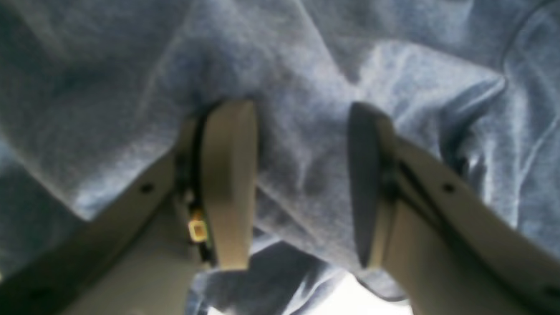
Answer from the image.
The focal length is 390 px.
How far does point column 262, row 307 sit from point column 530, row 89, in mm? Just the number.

185

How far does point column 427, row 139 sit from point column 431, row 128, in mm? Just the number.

7

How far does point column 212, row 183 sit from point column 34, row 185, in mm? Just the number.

134

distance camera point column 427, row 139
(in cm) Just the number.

19.0

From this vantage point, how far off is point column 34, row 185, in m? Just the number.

0.181

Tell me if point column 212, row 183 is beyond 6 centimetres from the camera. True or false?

True.

